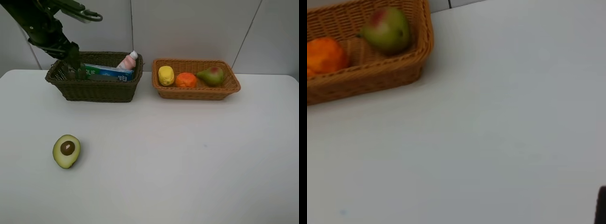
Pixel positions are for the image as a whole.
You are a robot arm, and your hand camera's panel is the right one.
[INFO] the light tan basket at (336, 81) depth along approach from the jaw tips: 15.0 inches
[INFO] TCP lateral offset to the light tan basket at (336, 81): Left by 5.6 inches
